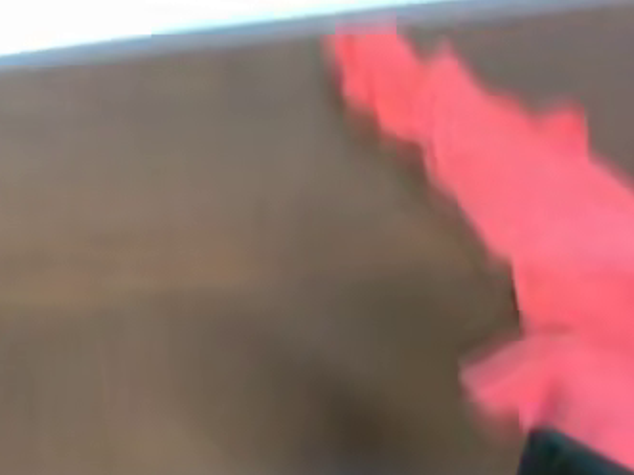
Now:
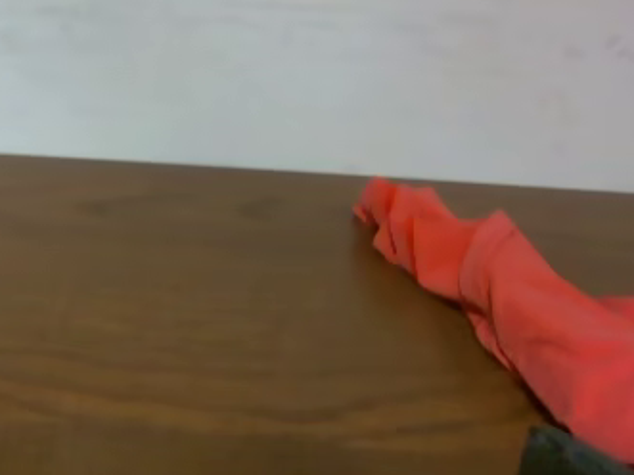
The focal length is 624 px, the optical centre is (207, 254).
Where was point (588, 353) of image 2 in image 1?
[502, 187]
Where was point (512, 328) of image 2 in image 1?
[449, 169]
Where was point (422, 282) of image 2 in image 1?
[383, 128]
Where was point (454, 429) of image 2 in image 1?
[405, 257]
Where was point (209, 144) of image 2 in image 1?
[185, 10]
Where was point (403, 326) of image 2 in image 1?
[367, 172]
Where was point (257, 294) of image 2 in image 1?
[247, 162]
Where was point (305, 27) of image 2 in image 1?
out of view
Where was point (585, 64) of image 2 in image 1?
out of view
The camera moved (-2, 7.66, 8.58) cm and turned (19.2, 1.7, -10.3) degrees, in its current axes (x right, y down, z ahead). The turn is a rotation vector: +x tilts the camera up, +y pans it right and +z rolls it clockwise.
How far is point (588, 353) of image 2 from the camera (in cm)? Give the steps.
Match in image 1: (502, 187)
Lens distortion: small
Without the rotation = (502, 187) rotated by (-19.2, -1.7, 10.3) degrees = (478, 452)
Disparity in x = 478 - 588 = -110 px
Pixels from centre = 478 - 207 = 271 px
Depth = (focal length * move right - pixels from centre * move ahead) / disparity = (624 * (-2) - 271 * 8.58) / (-110) = (-1248 - 2325.18) / (-110) = -3573.18 / (-110) = 32.5 cm
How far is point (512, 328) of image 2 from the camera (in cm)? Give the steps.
Match in image 1: (449, 169)
Lens distortion: small
Without the rotation = (449, 169) rotated by (-19.2, -1.7, 10.3) degrees = (425, 423)
Disparity in y = 423 - 328 = 95 px
Pixels from centre = 423 - 254 = 169 px
Depth = (focal length * move down - pixels from centre * move ahead) / disparity = (624 * 7.66 - 169 * 8.58) / 95 = (4779.84 - 1450.02) / 95 = 3329.82 / 95 = 35.1 cm
